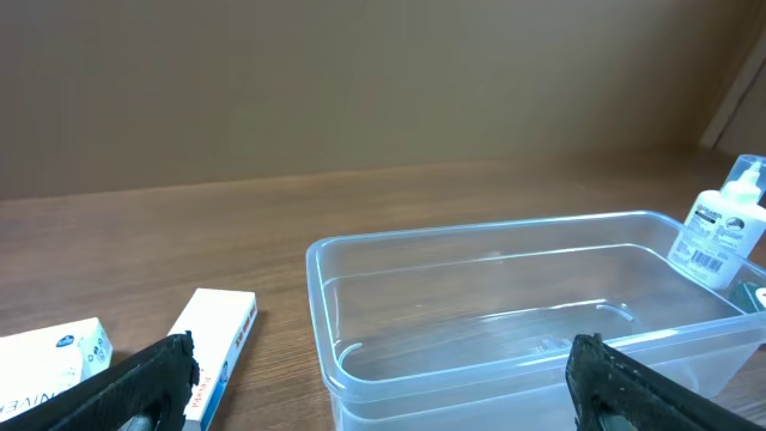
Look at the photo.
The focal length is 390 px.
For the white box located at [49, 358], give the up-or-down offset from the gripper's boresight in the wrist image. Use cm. 11.8 down
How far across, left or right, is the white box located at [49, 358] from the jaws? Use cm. 21.4 left
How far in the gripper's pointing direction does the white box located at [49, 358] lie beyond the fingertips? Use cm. 11.0
